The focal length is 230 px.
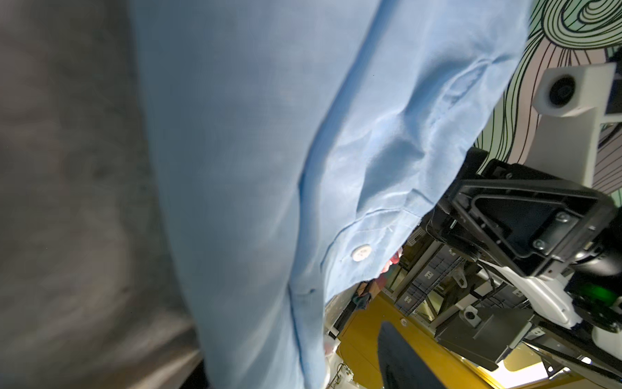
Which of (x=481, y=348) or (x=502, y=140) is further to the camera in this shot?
(x=481, y=348)

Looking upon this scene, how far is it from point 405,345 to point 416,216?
3.04 inches

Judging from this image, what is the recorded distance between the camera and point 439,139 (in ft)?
0.348

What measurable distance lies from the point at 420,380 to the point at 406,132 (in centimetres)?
7.6

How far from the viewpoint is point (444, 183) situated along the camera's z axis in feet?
0.417

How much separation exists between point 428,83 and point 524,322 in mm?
808

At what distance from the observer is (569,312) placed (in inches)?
10.48

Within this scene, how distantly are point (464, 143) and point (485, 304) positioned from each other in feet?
2.911

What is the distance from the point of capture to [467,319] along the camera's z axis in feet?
2.616

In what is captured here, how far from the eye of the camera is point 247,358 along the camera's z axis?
6.1 centimetres

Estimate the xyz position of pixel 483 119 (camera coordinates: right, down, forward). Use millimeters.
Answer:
(81, -33, 111)

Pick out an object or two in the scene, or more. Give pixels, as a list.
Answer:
- cloth (251, 129)

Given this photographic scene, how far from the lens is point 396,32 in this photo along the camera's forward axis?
52 mm

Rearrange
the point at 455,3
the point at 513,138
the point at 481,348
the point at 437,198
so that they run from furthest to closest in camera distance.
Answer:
the point at 481,348 > the point at 513,138 > the point at 437,198 > the point at 455,3

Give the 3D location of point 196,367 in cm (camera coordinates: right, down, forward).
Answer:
(-3.3, 4.6, 6.6)

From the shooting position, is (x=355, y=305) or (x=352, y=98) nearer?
(x=352, y=98)

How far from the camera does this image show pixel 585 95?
0.528 feet

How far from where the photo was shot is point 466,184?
15.6 cm
